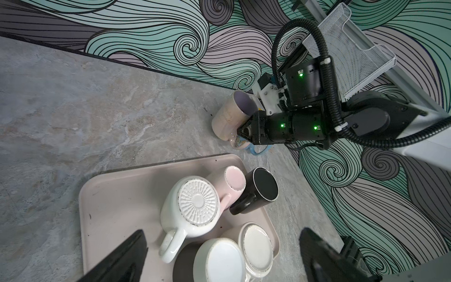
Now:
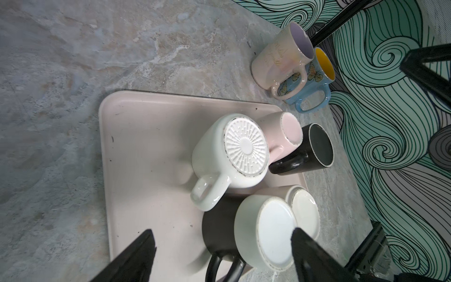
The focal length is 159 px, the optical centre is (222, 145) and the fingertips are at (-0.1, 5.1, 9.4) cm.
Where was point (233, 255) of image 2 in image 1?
out of view
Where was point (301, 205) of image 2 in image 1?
[252, 240]
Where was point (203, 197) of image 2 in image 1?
[165, 251]
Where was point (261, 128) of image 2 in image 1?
[212, 183]
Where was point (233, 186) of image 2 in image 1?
[190, 236]
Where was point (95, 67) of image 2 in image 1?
[76, 160]
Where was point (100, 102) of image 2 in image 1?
[80, 188]
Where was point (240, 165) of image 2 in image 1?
[193, 218]
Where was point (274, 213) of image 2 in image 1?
[223, 253]
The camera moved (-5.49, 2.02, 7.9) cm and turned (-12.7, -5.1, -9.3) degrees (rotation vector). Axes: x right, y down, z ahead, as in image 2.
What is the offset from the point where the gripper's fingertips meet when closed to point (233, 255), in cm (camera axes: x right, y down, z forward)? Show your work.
Same point in image 1: out of view, so can't triangulate
Depth by eye: about 18.7 cm
Right of the camera: about 1.3 cm
Down from the camera: about 12.2 cm
From the fingertips = (right, down, depth) - fingertips = (1.3, 12.2, 18.7) - (-0.1, 5.1, 9.4) = (1.4, 7.1, 9.3) cm
If I closed now, would that point be between the fingertips? no
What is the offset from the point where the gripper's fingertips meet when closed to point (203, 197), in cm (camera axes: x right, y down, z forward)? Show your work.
Same point in image 1: (165, 251)
Lens distortion: small
Corrected for the turn = (165, 251) rotated by (12.7, 5.1, 9.3) degrees = (174, 196)
Disparity in x = 174 - 203 = -29 px
Pixels from centre = 174 - 222 = -48 px
Depth = (focal length * move right - pixels from centre * move ahead) / disparity = (159 * (-5.49) - (-48) * 7.9) / (-29) = (-872.91 - (-379.2)) / (-29) = -493.71 / (-29) = 17.0 cm
Right of the camera: about -2.0 cm
Down from the camera: about 5.3 cm
From the fingertips = (right, down, depth) - fingertips = (-2.0, 5.3, 17.0) - (-0.1, 5.1, 9.4) = (-1.9, 0.2, 7.6) cm
If I closed now, would that point be between the fingertips? no
